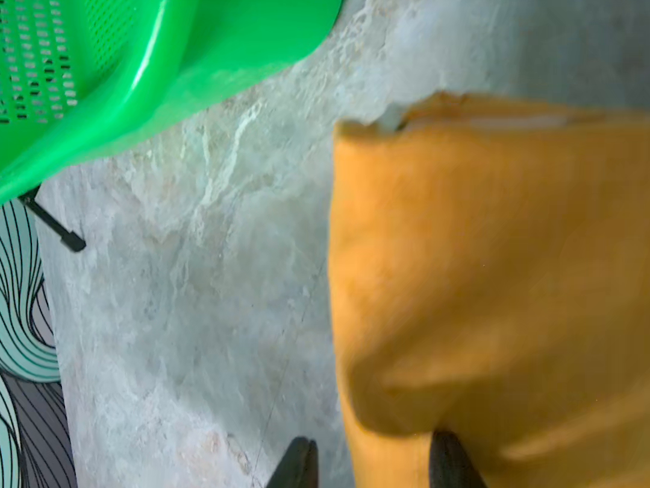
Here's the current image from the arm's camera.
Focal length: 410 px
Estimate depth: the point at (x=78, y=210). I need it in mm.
480
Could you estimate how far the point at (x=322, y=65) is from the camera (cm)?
19.0
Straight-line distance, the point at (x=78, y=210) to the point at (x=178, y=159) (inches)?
9.6
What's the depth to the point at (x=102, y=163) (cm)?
40.8
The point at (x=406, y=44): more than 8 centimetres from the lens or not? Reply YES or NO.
YES.
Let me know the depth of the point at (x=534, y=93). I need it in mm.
127
